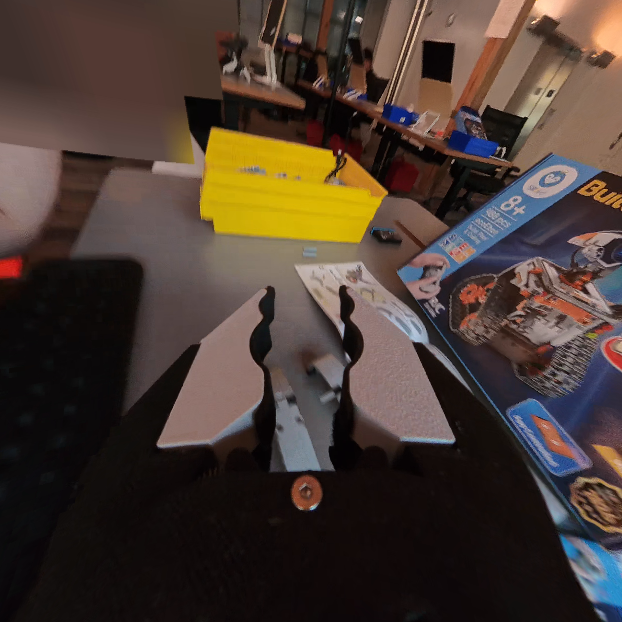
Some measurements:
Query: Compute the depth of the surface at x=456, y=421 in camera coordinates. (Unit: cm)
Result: Approximately 6.7 centimetres.
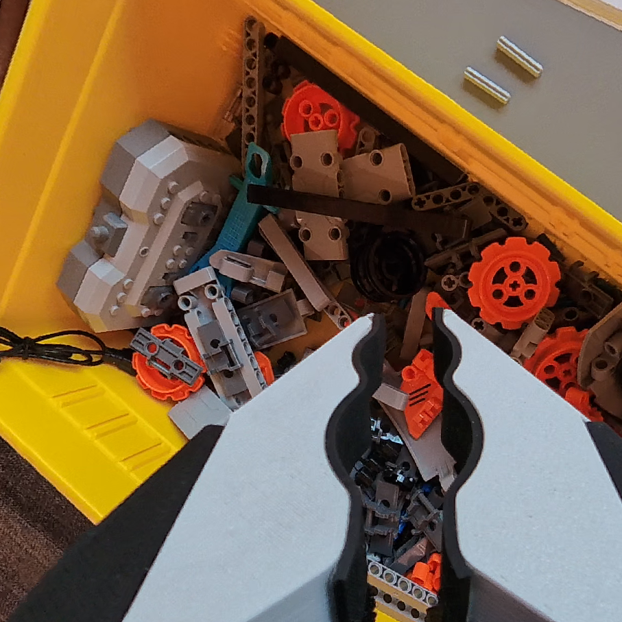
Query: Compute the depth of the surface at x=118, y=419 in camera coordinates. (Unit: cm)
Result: Approximately 29.4 centimetres.
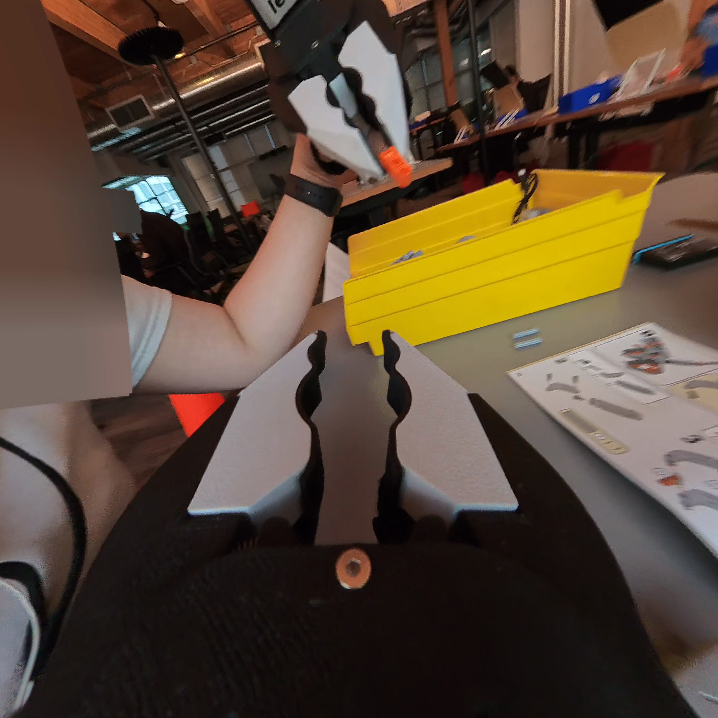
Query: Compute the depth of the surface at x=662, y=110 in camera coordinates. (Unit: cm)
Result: Approximately 151.8 centimetres.
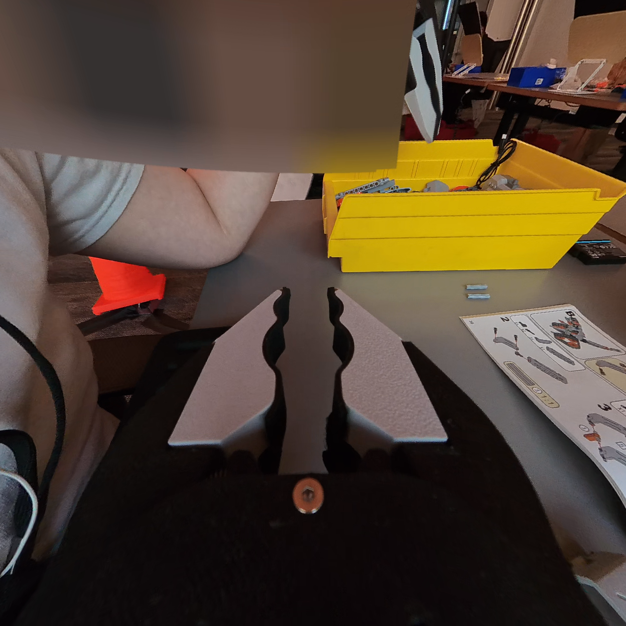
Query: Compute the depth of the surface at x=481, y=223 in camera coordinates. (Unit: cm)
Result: Approximately 27.9 centimetres.
